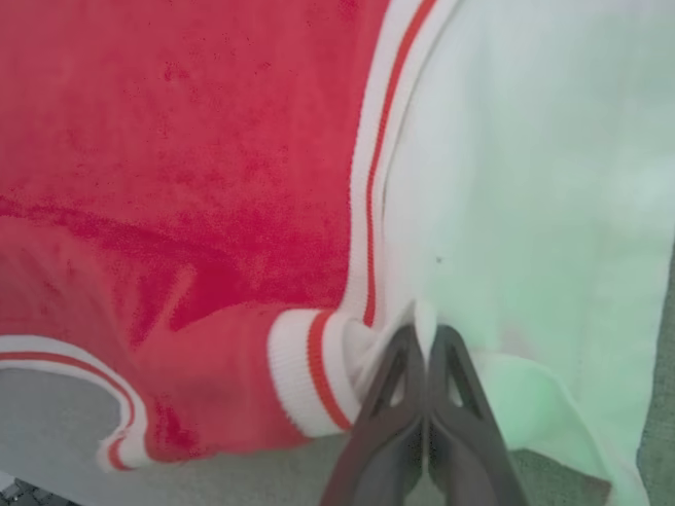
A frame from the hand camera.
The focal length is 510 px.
- Find the real distance, not the image one, between the spot at pixel (59, 192) and the spot at pixel (93, 483). Tell me briefly.
- About 10.4 cm apart.
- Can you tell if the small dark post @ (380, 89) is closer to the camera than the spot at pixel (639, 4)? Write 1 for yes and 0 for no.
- I can't see the small dark post here.
- Find any garment and give the pixel.
- (71, 87)
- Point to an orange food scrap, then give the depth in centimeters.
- I don't see any orange food scrap in this image.
